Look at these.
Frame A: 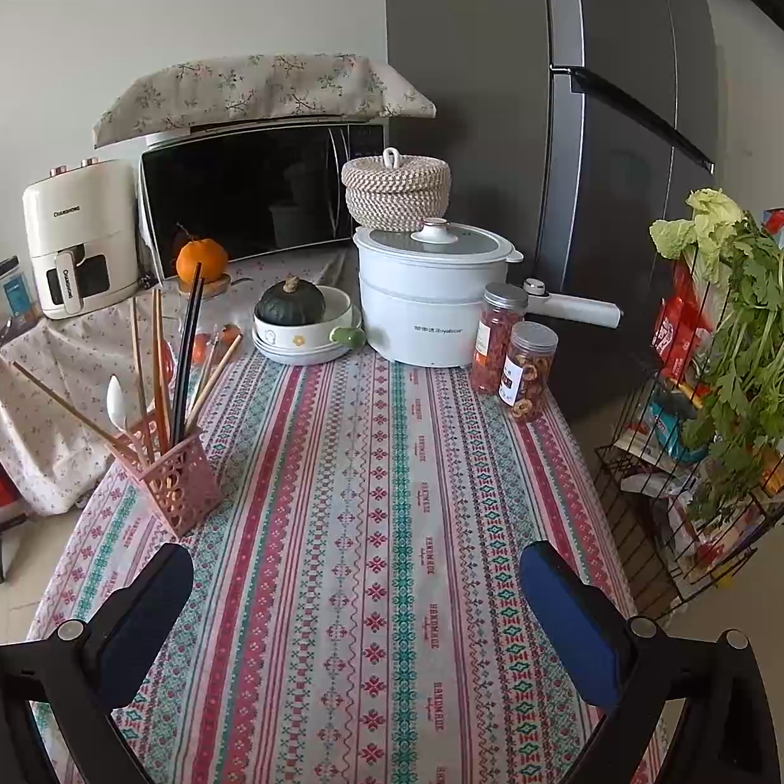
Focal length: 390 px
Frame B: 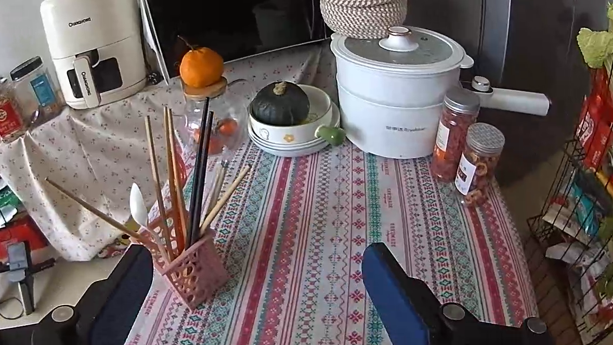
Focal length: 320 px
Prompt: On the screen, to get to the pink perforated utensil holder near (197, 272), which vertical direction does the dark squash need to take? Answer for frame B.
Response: Down.

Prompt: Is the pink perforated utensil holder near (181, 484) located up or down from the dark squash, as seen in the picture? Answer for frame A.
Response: Down.

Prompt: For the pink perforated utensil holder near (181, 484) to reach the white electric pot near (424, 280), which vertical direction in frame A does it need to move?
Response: Up.

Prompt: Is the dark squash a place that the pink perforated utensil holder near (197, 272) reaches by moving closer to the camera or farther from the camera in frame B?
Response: Farther.

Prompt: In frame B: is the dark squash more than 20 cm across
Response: No.

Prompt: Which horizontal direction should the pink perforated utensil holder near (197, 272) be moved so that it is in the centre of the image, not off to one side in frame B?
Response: Right.

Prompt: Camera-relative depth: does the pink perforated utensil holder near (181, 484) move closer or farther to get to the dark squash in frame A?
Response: Farther.

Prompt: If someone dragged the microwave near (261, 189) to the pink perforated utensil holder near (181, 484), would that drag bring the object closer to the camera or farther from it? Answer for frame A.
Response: Closer.

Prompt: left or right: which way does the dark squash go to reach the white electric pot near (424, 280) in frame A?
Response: Right.

